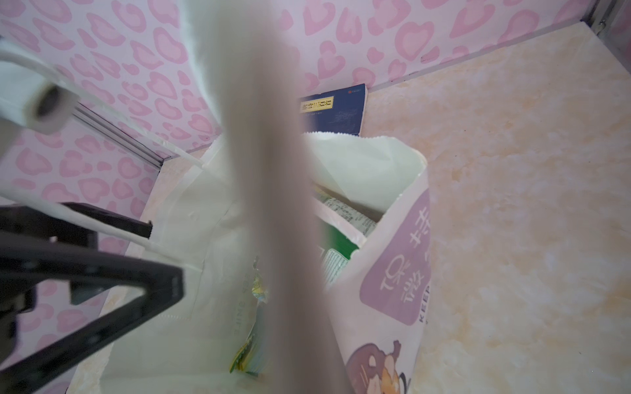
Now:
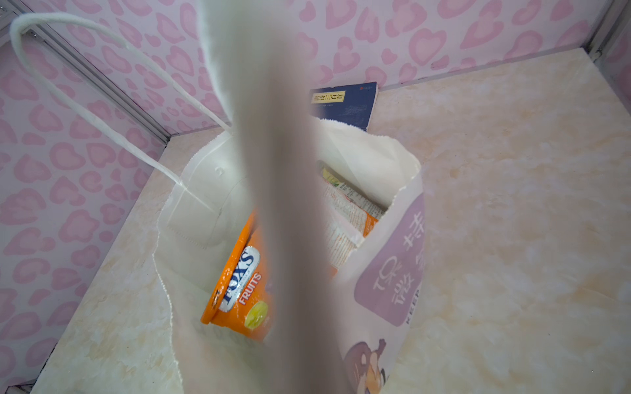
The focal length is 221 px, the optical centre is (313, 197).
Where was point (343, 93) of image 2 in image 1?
[331, 98]
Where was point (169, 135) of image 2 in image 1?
[161, 159]
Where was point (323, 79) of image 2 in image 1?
[310, 87]
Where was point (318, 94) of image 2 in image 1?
[306, 102]
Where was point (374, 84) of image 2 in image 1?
[362, 86]
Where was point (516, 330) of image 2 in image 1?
[542, 350]
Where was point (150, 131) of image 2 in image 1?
[142, 158]
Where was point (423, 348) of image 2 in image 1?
[441, 376]
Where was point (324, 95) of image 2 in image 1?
[312, 103]
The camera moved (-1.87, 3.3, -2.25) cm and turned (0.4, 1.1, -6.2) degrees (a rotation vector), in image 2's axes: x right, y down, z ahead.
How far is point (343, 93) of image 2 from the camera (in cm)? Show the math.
Same point in image 1: (331, 98)
Lens distortion: small
With the camera's turn undone = (331, 98) rotated by (-0.4, -1.1, 6.2) degrees = (337, 102)
Shift in y = 102 - 93 = 9 px, too small to triangulate
Depth: about 55.8 cm
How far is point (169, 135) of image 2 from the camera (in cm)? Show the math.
Same point in image 1: (161, 159)
Lens distortion: small
With the camera's turn undone = (161, 159) rotated by (-0.4, -1.1, 6.2) degrees = (160, 143)
Shift in x = 160 - 169 = -9 px, too small to triangulate
Depth: about 85.4 cm
